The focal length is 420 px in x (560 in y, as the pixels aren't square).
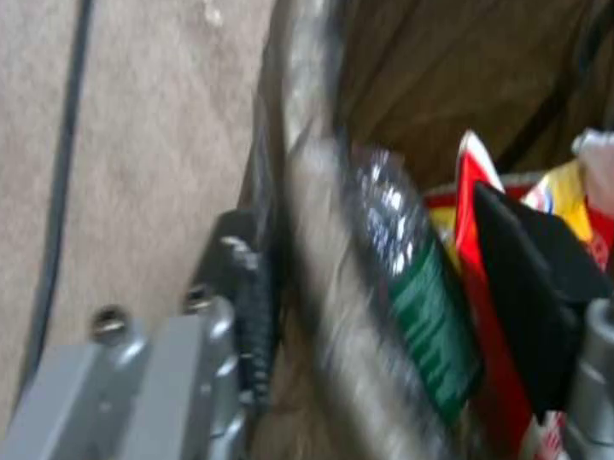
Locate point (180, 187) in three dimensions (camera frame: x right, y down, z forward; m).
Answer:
(-0.106, -0.027, 0.358)

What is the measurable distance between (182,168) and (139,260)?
68mm

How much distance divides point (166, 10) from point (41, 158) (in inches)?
5.80

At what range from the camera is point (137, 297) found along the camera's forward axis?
32.8 centimetres

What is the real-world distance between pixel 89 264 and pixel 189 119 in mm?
121

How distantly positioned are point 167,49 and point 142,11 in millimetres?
36

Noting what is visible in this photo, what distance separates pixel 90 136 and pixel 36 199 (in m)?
0.054

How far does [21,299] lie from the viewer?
12.31 inches

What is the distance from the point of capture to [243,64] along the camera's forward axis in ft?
1.312

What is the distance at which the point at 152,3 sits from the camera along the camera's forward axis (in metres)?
0.392

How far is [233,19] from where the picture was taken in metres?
0.409

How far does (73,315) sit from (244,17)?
25.2 cm

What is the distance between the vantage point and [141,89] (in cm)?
36.9

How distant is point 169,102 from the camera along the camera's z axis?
0.372 m

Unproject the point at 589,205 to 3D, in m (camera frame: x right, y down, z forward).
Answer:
(0.165, -0.011, 0.232)

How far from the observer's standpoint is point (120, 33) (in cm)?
37.7

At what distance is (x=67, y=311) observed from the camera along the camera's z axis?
0.315m

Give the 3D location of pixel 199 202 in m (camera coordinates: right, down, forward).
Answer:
(-0.090, -0.017, 0.359)
